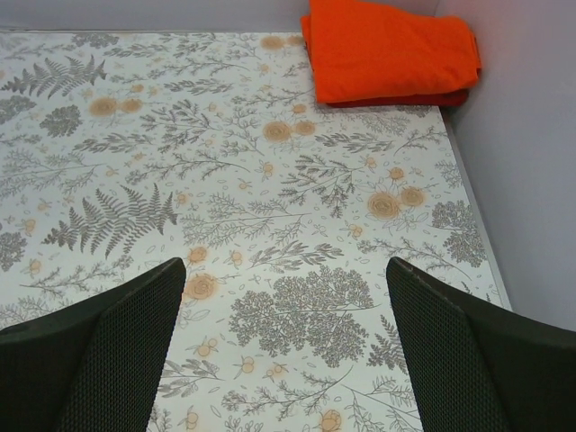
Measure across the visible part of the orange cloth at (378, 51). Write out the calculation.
Real size ~ 23.2 cm
Edges: (309, 51), (476, 51)
Size in pixels = 476 - 309 = 167 px
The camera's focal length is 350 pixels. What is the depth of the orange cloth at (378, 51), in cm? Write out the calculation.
Distance from the camera = focal length * real size / size in pixels = 350 * 23.2 / 167 = 48.6 cm
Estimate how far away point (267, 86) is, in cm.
54.5
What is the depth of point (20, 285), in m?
0.385
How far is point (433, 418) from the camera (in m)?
0.102
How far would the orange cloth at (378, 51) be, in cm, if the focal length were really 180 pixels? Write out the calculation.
Distance from the camera = focal length * real size / size in pixels = 180 * 23.2 / 167 = 25.0 cm
